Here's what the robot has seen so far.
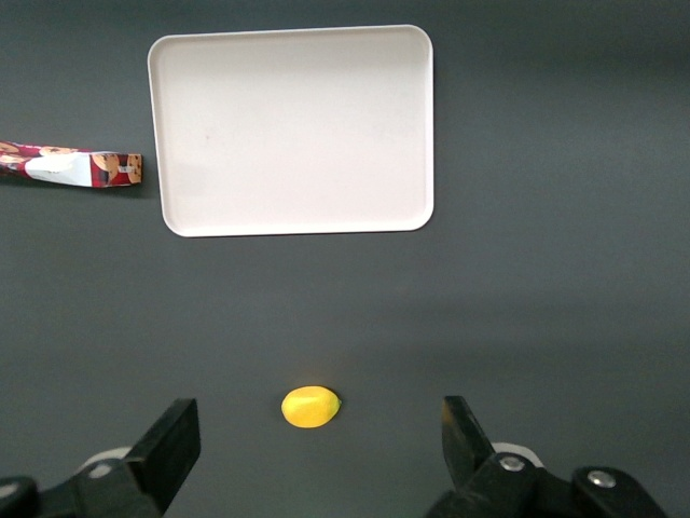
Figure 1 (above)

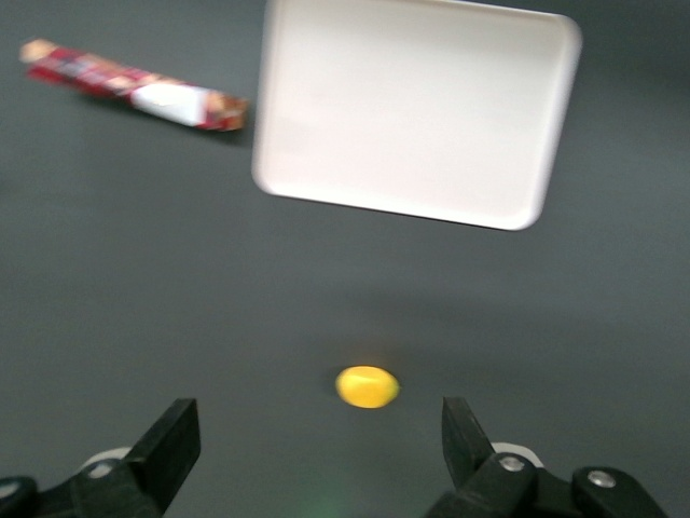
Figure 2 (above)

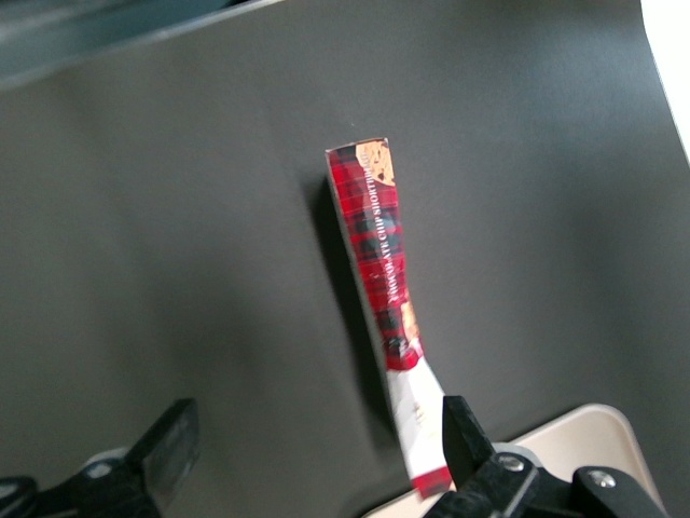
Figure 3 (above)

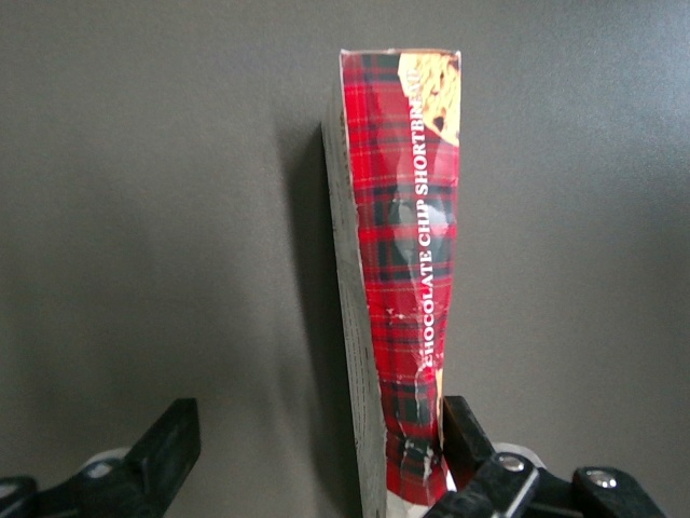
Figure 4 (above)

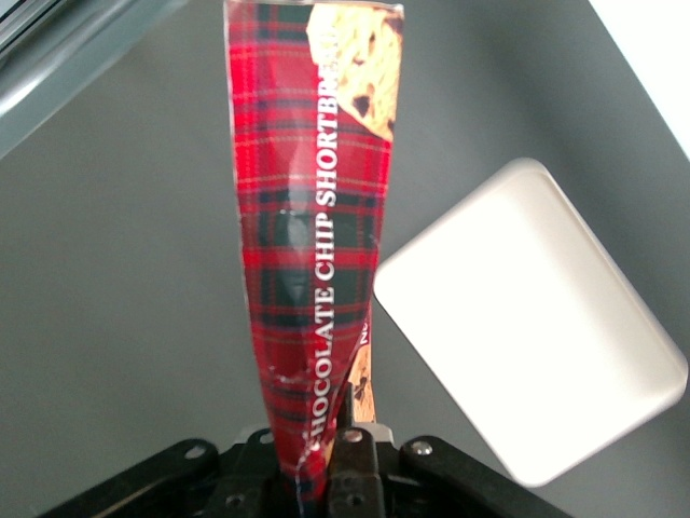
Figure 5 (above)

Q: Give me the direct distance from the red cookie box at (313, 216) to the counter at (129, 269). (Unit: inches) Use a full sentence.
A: The red cookie box at (313, 216) and the counter at (129, 269) sit about 21.9 inches from each other.
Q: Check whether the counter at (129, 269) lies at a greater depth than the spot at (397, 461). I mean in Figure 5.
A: yes
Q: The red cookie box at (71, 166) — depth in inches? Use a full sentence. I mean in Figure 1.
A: The red cookie box at (71, 166) has a depth from the camera of 20.8 inches.
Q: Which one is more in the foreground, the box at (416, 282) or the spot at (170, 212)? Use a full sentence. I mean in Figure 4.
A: Looking at the box at (416, 282) and the spot at (170, 212), the camera sits closer to the box at (416, 282).
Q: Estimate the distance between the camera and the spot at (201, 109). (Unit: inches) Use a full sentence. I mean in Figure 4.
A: The spot at (201, 109) lies at roughly 7.9 inches from the camera.
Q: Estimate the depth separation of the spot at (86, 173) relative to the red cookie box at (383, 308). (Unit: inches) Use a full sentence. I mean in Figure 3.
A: With the red cookie box at (383, 308) set to zero depth, the spot at (86, 173) sits at 2.2 inches.
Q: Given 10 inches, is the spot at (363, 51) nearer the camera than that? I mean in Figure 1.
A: no
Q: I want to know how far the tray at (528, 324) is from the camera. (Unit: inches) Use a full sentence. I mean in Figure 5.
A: Relative to the camera, the tray at (528, 324) sits at a depth of 21.9 inches.
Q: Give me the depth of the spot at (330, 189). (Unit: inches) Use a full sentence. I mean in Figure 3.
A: The distance from the camera to the spot at (330, 189) is 13.6 inches.
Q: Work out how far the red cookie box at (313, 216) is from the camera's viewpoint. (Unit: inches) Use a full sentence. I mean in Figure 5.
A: The photo places the red cookie box at (313, 216) at a depth of 3.8 inches.
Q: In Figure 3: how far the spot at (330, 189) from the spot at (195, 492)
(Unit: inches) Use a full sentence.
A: Between the spot at (330, 189) and the spot at (195, 492), the distance is 10.5 inches.
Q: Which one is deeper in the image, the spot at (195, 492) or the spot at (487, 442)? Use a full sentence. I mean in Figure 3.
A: Measured from the camera, the farther of the spot at (487, 442) and the spot at (195, 492) is the spot at (195, 492).
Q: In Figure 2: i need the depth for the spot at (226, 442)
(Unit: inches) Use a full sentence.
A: The depth at the spot at (226, 442) is 26.4 inches.
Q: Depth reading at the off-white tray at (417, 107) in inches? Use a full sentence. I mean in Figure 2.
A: The depth at the off-white tray at (417, 107) is 21.3 inches.
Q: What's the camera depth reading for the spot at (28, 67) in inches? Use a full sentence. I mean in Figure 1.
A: The distance from the camera to the spot at (28, 67) comes out to 22.3 inches.
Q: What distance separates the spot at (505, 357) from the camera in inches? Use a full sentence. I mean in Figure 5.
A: Relative to the camera, the spot at (505, 357) sits at a depth of 22.3 inches.
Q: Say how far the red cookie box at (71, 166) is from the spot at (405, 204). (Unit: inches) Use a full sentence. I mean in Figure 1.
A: Measured point to point, the red cookie box at (71, 166) and the spot at (405, 204) are 17.2 inches apart.
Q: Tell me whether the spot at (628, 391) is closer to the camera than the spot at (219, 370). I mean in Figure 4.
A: no
